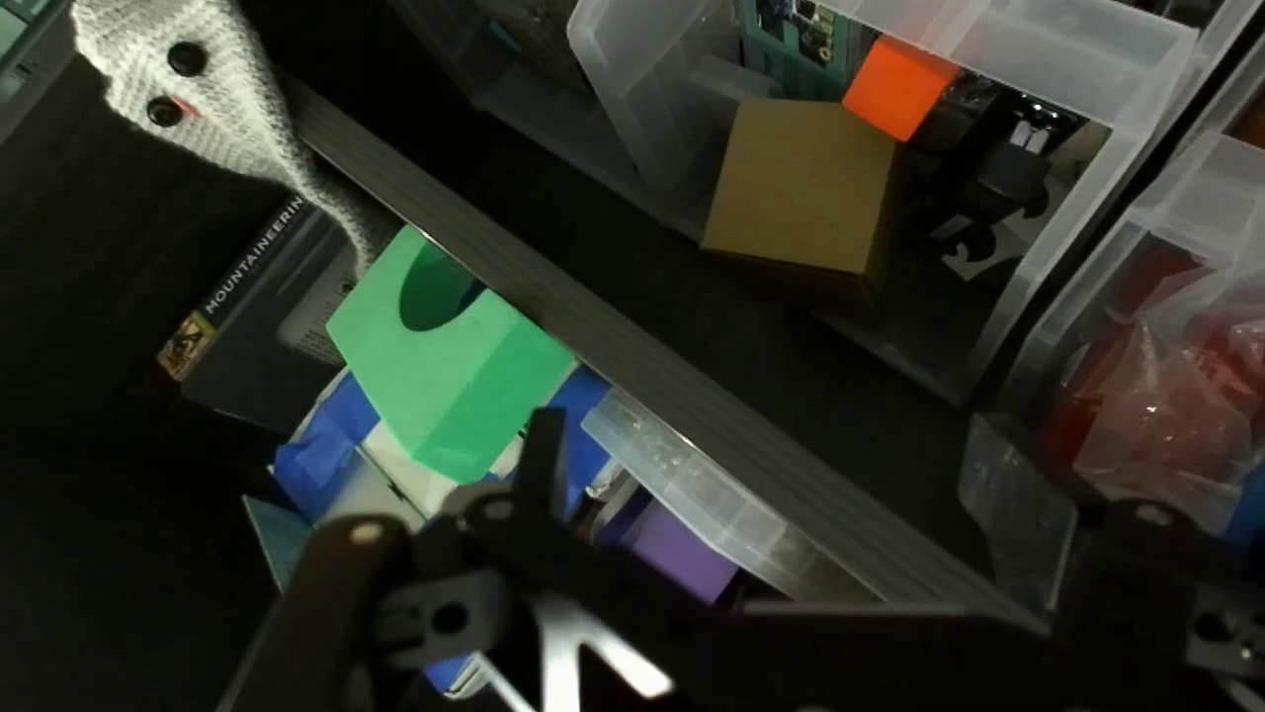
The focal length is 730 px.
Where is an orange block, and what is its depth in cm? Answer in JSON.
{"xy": [897, 87], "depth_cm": 32.9}
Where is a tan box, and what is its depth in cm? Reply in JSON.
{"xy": [810, 206], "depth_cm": 41.9}
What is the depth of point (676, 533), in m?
0.292
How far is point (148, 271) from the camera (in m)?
0.580
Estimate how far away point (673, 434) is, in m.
0.297
